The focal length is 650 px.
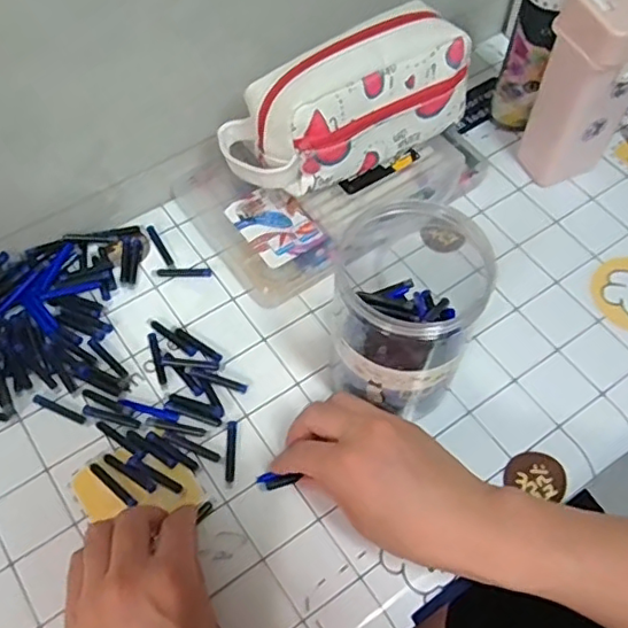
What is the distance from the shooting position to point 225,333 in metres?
0.55

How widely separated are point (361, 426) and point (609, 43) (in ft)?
1.13

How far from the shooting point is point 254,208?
0.58 m

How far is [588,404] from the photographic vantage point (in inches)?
20.47

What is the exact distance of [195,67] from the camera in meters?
0.55

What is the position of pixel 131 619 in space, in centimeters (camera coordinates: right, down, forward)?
(-10.1, 16.9, 35.5)

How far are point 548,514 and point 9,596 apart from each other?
359 millimetres

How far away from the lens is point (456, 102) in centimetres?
57.7

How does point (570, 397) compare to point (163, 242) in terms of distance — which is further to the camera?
point (163, 242)

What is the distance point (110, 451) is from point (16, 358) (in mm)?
113

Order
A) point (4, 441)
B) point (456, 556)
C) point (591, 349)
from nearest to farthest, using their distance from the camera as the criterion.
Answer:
1. point (456, 556)
2. point (4, 441)
3. point (591, 349)

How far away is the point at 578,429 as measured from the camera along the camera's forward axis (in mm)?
511

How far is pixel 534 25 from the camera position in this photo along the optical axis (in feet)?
1.91

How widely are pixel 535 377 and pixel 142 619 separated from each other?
35.0 cm

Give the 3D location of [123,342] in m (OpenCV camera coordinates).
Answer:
(-0.158, 0.024, 0.539)

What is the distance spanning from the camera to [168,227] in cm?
60.6

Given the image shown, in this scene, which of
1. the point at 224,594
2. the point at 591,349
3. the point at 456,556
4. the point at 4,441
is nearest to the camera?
the point at 456,556

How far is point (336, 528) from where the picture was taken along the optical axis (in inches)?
18.37

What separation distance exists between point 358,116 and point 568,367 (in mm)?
266

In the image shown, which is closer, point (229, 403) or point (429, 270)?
point (229, 403)

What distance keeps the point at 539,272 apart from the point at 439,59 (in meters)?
0.20

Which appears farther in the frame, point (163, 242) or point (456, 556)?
point (163, 242)

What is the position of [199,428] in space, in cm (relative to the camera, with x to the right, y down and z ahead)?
(-8.8, 8.8, 49.9)
